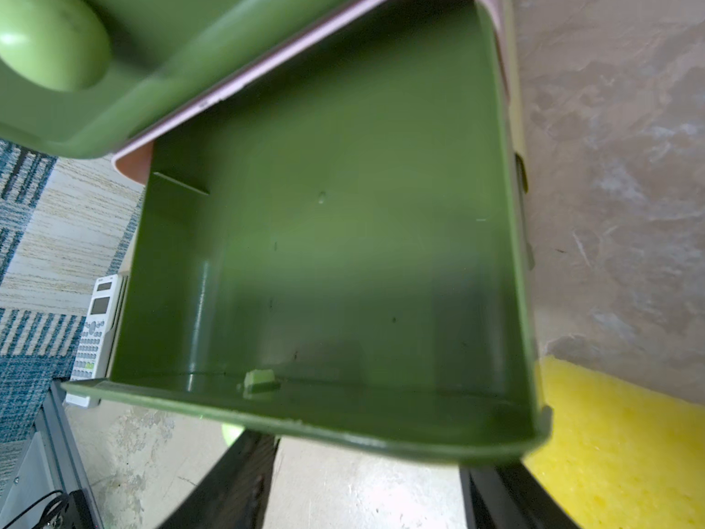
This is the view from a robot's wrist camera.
### Please give the horizontal and the vertical move that line up the jaws with the yellow sponge at 637,464. Measure in metres. Return JSON. Positive means right and down.
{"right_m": 0.113, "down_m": 0.041}

### How far should the end effector advance along its axis to be level with the yellow sponge at 637,464 in metres? Return JSON.
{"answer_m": 0.019}

